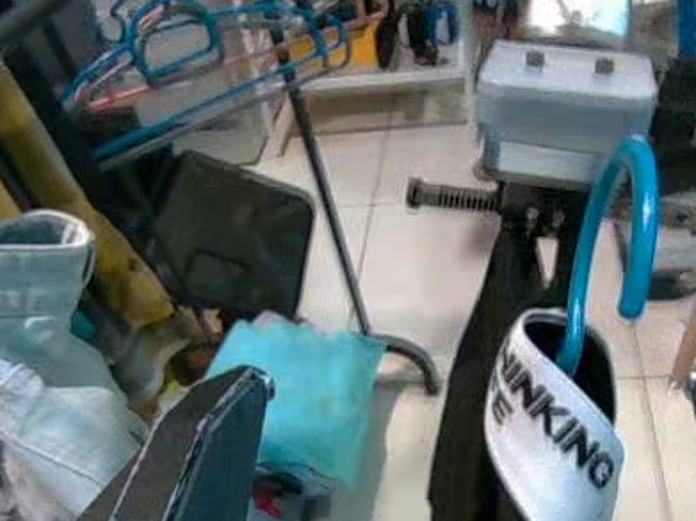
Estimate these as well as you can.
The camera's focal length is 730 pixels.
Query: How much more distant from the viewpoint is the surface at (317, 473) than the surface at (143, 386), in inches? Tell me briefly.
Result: My estimate is 13.2 inches.
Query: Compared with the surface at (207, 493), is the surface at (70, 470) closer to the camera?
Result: No.
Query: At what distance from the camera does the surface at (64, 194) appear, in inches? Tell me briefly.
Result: The surface at (64, 194) sits about 22.3 inches away.
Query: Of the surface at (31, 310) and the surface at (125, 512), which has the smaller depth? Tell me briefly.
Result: The surface at (125, 512) is closer to the camera.
